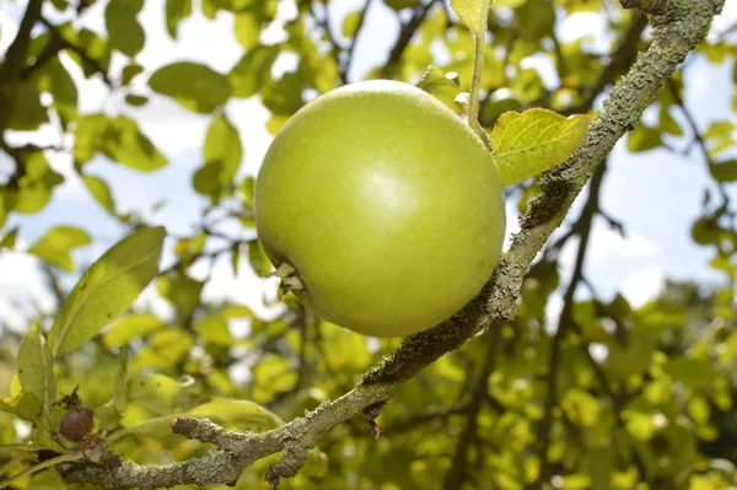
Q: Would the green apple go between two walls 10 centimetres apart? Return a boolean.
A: true
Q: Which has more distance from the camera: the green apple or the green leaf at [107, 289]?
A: the green leaf
